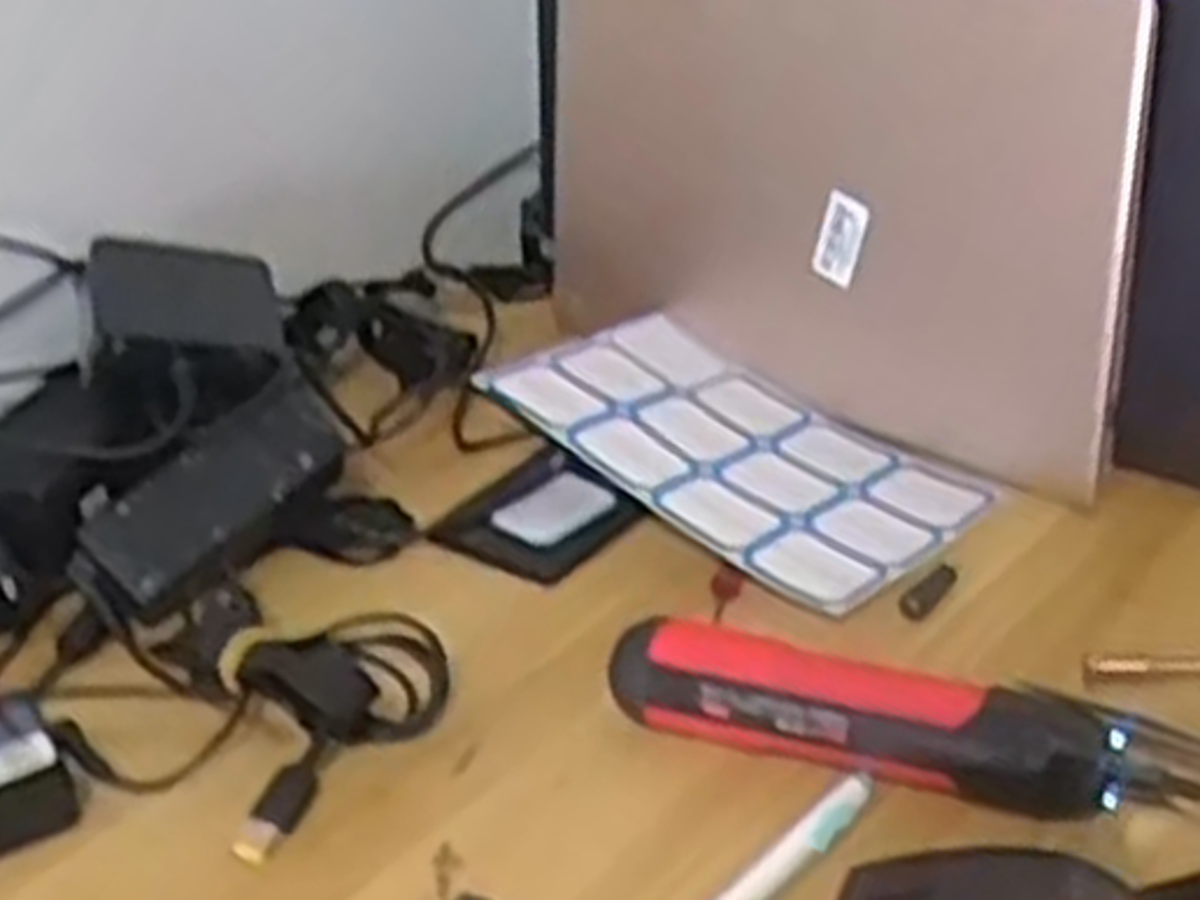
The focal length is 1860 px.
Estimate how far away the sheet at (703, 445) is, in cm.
76.4
